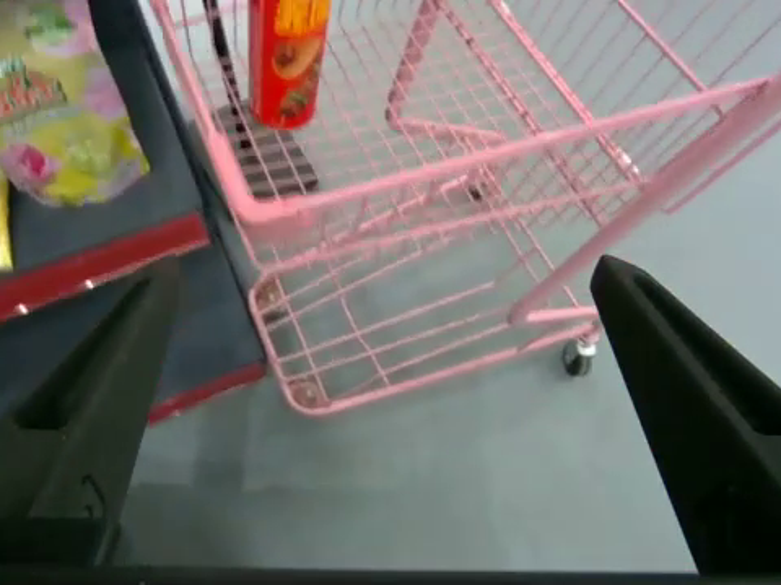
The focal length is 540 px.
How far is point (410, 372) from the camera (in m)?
1.028
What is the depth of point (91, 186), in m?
0.576
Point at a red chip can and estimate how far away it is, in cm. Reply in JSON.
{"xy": [288, 57], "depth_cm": 44.9}
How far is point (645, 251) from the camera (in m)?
1.245
